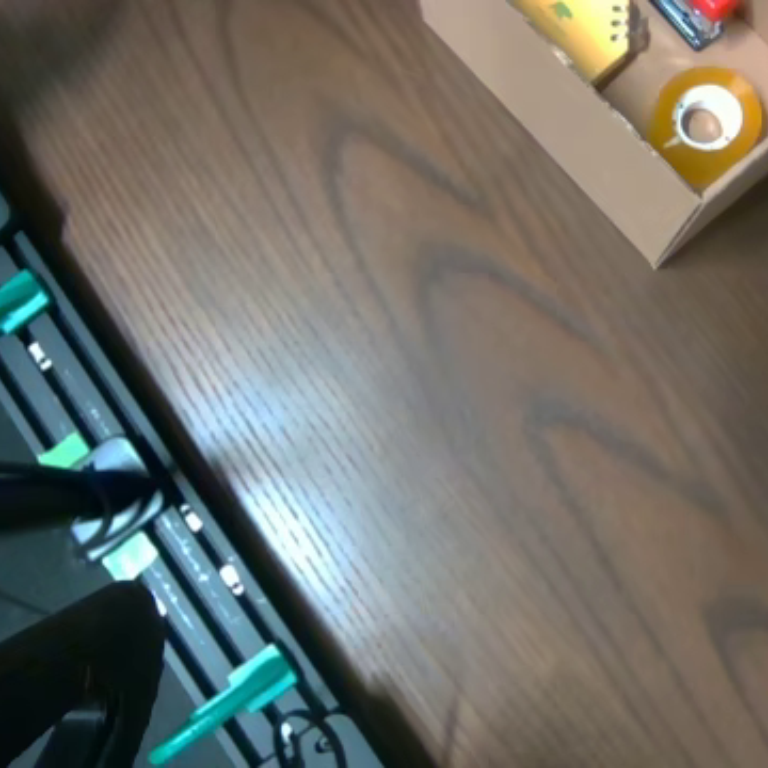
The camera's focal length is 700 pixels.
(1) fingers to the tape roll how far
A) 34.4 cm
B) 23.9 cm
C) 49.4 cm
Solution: A
